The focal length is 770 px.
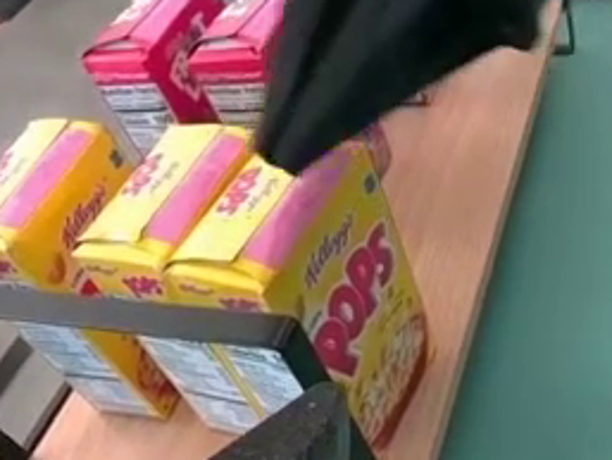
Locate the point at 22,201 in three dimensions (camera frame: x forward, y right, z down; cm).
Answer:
(31.4, -10.6, -1.0)

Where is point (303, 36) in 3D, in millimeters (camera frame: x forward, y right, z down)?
(195, 0, -47)

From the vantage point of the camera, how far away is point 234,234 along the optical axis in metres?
0.256

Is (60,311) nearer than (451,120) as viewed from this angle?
Yes

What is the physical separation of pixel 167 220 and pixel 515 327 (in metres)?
0.205

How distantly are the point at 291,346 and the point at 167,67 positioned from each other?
0.742 ft

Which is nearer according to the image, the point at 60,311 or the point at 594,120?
the point at 60,311

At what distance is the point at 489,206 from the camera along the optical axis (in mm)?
405

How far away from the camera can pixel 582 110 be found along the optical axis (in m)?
0.496

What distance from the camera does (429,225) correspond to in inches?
16.09

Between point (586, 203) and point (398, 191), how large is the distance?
112mm

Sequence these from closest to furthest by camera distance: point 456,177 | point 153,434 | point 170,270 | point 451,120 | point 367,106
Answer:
point 367,106, point 170,270, point 153,434, point 456,177, point 451,120

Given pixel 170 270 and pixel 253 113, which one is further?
pixel 253 113

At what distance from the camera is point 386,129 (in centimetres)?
47.9

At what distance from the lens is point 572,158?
0.469 metres

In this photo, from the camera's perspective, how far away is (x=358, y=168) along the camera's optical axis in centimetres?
27.6

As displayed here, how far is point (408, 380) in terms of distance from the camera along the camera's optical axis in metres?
0.328

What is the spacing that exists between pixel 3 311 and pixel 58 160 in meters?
0.095

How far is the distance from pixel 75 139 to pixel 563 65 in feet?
1.151

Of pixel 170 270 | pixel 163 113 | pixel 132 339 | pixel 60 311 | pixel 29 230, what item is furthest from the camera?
pixel 163 113

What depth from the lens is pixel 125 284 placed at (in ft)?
0.920

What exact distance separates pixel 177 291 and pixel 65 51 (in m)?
2.844

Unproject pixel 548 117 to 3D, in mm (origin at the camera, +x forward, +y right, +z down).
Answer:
(502, 162, -75)
